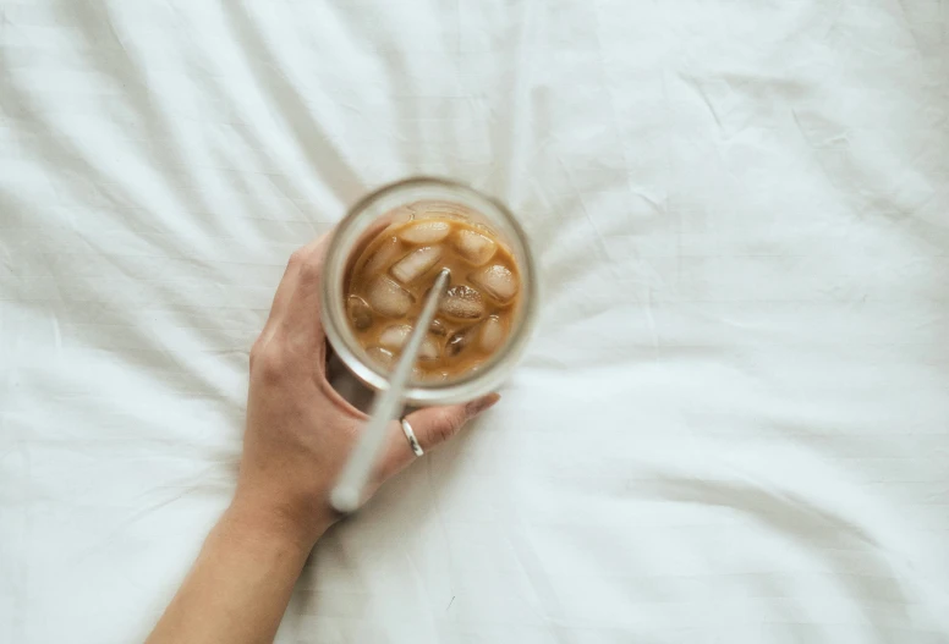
Measure the width of the clear glass cup from the image. About 3.4 inches
length the ice cube near (x=401, y=337) please About 1.0 inches
Which sits closer to the camera, the metal straw near (x=385, y=408) or the clear glass cup, in this frame? The metal straw
How far away from the viewer does the ice cube near (x=401, y=337) sit? About 19.7 inches
